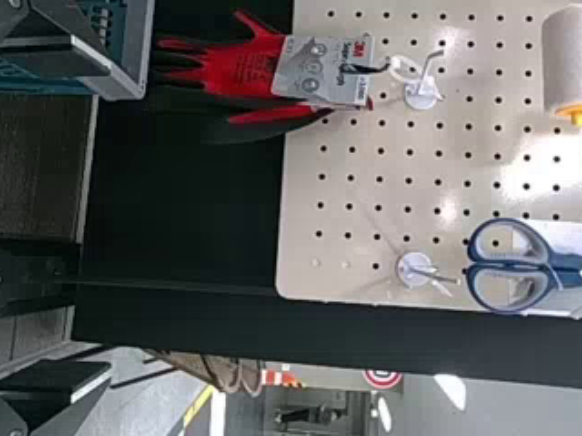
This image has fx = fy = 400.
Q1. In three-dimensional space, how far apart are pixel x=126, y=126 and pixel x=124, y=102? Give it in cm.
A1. 3.1 centimetres

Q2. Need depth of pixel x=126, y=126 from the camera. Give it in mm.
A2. 512 millimetres

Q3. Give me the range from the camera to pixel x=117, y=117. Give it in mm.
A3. 515 millimetres

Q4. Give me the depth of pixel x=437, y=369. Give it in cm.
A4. 45.4 centimetres

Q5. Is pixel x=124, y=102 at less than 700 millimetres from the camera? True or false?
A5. True

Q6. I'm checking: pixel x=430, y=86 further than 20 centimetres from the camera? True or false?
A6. True

